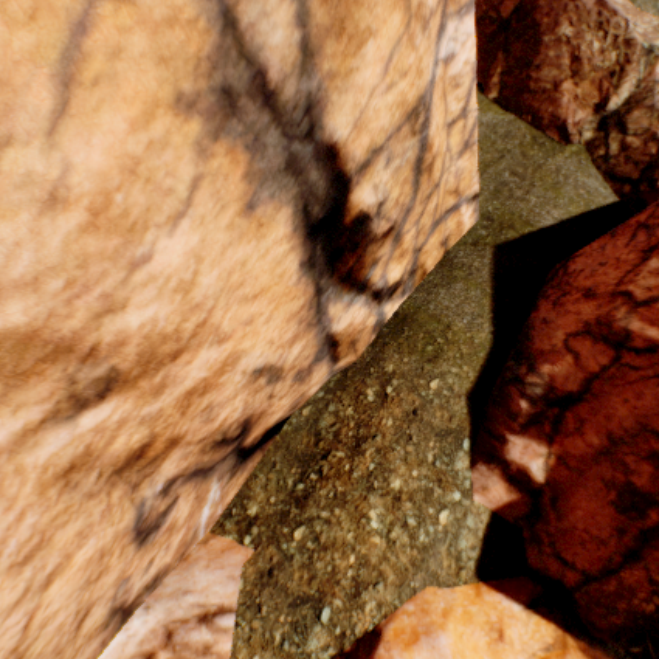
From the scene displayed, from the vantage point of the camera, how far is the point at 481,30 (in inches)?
498

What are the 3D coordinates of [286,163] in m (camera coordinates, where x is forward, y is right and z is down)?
(4.80, -0.39, -1.59)

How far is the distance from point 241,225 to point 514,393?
5288mm

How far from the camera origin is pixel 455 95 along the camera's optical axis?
7.49 metres

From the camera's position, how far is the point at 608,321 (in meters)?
7.39

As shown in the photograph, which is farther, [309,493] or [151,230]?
[309,493]

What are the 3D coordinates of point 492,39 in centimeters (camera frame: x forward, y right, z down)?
(1250, 434, -768)

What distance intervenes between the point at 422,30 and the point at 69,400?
527 centimetres

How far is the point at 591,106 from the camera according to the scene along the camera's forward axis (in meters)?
10.8

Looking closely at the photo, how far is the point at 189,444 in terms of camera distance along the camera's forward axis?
6172 mm

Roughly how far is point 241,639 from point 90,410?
174 inches

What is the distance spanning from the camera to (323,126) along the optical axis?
4948mm

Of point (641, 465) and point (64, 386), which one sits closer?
point (64, 386)

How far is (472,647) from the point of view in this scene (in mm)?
6343

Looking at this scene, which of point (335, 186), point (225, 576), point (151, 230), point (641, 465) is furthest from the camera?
point (225, 576)

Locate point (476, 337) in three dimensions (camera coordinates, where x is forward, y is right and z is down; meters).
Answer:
(8.93, 2.76, 0.14)

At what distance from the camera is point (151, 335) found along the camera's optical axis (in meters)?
4.59

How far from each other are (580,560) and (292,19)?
750cm

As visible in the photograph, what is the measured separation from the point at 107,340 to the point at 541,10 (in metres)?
12.6

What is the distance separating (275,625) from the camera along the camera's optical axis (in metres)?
7.04

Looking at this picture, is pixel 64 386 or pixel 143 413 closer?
pixel 64 386

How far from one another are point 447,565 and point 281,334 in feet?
13.8

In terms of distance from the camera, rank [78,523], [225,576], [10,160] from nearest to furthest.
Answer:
1. [10,160]
2. [78,523]
3. [225,576]
